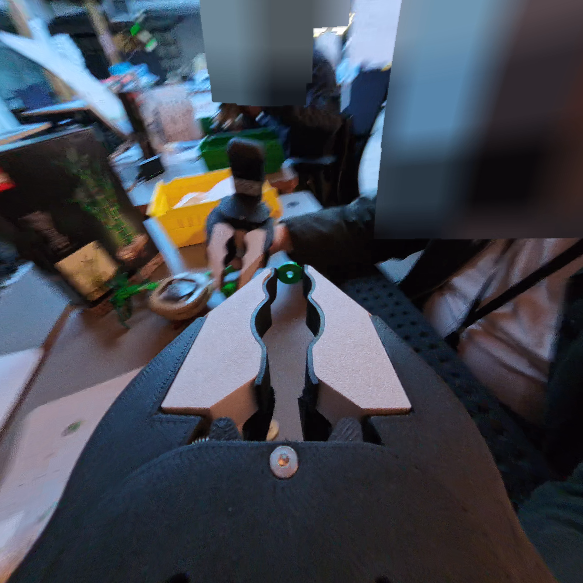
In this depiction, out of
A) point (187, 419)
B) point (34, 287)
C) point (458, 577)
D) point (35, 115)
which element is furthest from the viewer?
point (35, 115)

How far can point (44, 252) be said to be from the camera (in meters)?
0.360

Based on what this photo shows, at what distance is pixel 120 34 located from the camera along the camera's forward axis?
4.905 m

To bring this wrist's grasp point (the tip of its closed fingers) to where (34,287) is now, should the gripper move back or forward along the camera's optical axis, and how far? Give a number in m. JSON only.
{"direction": "forward", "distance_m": 0.383}

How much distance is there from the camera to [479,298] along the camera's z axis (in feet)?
1.181

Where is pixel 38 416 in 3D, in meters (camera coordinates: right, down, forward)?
(-0.338, 0.167, 0.327)

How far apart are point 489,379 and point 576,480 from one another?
16.4 cm

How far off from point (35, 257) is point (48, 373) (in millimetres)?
177

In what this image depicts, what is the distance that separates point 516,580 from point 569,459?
37.4cm

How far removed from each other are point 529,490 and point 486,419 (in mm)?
60

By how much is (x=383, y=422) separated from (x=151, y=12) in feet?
25.209

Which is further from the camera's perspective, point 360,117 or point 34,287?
point 360,117

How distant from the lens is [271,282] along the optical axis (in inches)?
4.76

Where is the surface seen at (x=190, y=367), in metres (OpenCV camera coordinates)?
(-0.031, 0.023, 0.075)

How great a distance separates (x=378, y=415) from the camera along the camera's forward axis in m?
0.063

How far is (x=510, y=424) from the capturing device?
0.258 m

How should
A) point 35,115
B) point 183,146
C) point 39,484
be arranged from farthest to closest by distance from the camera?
point 35,115
point 183,146
point 39,484

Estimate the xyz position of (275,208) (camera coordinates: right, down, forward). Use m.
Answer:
(-0.039, -0.204, 0.604)

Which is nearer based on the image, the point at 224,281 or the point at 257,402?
the point at 257,402

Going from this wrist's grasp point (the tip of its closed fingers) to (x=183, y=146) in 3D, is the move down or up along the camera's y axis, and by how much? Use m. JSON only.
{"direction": "up", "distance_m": 0.681}

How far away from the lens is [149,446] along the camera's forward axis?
5.6 centimetres

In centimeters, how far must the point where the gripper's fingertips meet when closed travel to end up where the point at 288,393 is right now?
22.6

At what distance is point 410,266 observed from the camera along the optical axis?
1.688 feet

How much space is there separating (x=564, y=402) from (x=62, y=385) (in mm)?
639

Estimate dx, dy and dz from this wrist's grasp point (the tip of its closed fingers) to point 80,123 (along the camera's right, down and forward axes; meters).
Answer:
(-3.112, -2.455, 3.447)

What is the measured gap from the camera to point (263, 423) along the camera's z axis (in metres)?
0.298

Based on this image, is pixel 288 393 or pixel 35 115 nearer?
pixel 288 393
